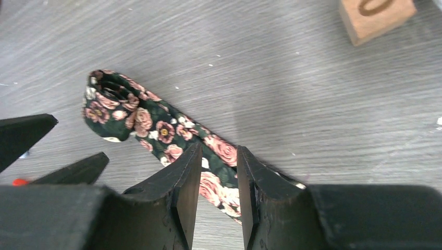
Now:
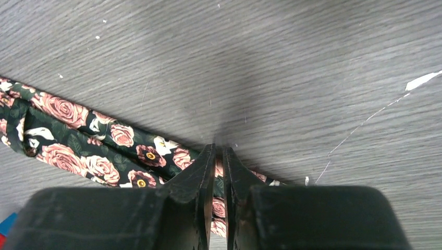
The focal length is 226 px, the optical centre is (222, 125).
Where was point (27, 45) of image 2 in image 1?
[163, 66]
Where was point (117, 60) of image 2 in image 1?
[219, 80]
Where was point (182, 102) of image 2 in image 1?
[257, 115]
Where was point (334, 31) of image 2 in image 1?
[379, 76]
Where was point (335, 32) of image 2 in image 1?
[379, 76]
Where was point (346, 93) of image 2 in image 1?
[387, 121]
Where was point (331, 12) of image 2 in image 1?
[376, 63]
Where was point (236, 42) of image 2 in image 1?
[305, 77]
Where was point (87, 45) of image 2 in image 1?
[202, 69]
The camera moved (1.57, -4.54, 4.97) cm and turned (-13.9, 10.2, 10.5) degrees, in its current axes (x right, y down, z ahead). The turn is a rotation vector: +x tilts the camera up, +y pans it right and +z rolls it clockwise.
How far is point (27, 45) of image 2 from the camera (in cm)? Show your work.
Match in image 1: (163, 66)
Lens distortion: small
With the camera's turn undone = (163, 66) rotated by (13.9, -10.2, -10.5) degrees = (92, 14)
Disparity in x = 92 - 27 = 65 px
Pixels from centre = 92 - 222 = -130 px
Depth = (focal length * move right - pixels from centre * move ahead) / disparity = (226 * 1.57 - (-130) * 4.97) / 65 = (354.82 - (-646.1)) / 65 = 1000.92 / 65 = 15.4 cm
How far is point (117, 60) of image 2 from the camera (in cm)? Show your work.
Match in image 1: (219, 80)
Lens distortion: small
With the camera's turn undone = (219, 80) rotated by (13.9, -10.2, -10.5) degrees = (162, 23)
Disparity in x = 162 - 117 = 45 px
Pixels from centre = 162 - 222 = -60 px
Depth = (focal length * move right - pixels from centre * move ahead) / disparity = (226 * 1.57 - (-60) * 4.97) / 45 = (354.82 - (-298.2)) / 45 = 653.02 / 45 = 14.5 cm
